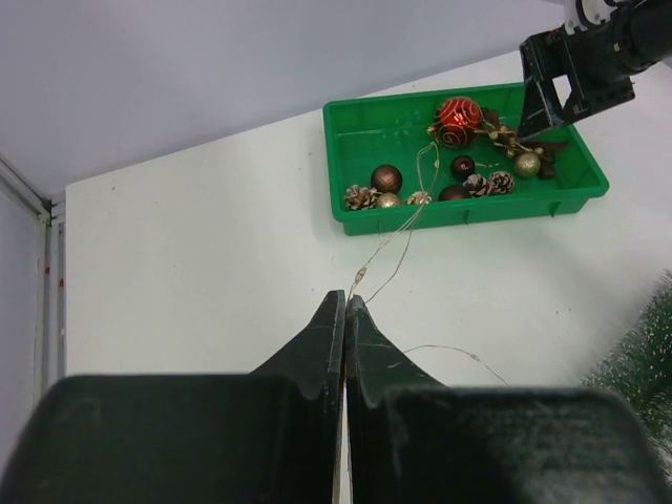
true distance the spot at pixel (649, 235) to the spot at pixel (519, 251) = 18 centimeters.
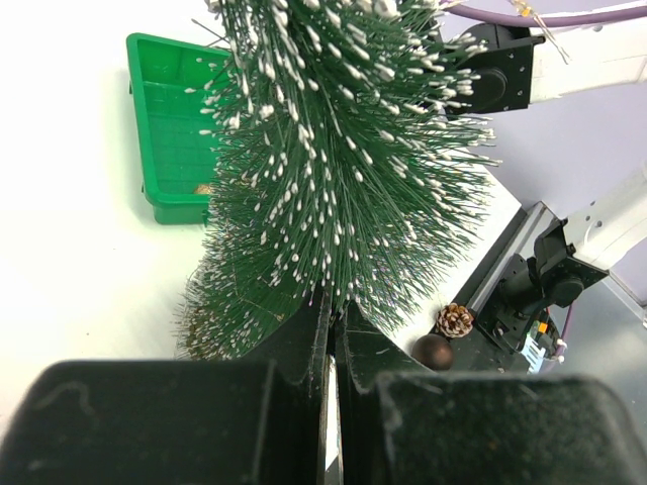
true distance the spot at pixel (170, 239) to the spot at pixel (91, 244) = 7 centimeters.
